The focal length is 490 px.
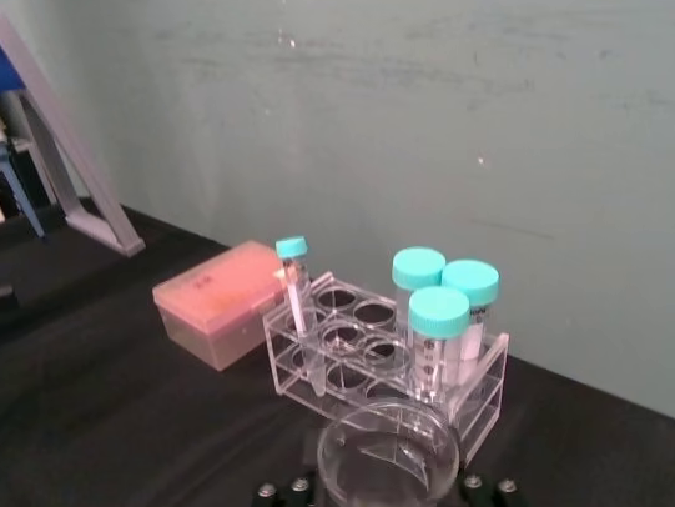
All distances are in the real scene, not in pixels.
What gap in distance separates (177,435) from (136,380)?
80mm

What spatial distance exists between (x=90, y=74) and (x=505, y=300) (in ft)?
3.64

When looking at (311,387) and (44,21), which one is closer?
(311,387)

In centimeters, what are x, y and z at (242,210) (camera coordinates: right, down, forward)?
(-20.3, -9.2, 106.6)

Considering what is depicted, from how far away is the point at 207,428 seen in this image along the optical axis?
370 millimetres

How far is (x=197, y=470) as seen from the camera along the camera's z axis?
34.1 cm

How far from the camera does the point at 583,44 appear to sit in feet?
1.73

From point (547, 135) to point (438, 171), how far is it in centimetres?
16.1

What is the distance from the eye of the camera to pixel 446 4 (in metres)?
0.60

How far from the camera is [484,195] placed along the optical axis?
677 millimetres

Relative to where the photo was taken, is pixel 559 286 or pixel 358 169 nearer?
pixel 559 286

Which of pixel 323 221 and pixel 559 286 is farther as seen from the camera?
pixel 323 221

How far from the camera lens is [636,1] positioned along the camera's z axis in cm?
48.2

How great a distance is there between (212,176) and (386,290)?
0.47 meters

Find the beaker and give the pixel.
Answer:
[387, 462]

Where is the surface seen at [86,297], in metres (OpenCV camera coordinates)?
(-0.275, 0.049, 0.539)

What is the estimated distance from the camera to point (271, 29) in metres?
0.79

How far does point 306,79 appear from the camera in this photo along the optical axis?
2.597 feet
